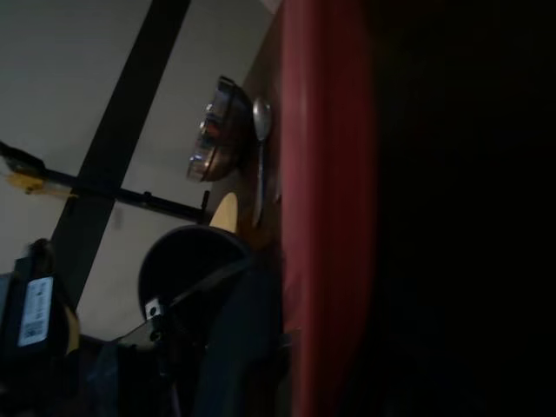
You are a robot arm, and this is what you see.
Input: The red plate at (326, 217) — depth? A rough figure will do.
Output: About 3 in.
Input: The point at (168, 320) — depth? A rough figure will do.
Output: About 7 in.
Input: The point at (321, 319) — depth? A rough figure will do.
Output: About 3 in.
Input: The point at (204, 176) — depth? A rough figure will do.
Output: About 19 in.
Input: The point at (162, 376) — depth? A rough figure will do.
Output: About 7 in.
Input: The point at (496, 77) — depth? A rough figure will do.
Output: About 5 in.
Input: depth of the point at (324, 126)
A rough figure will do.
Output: About 4 in.
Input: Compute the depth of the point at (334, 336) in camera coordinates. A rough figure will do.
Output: About 3 in.
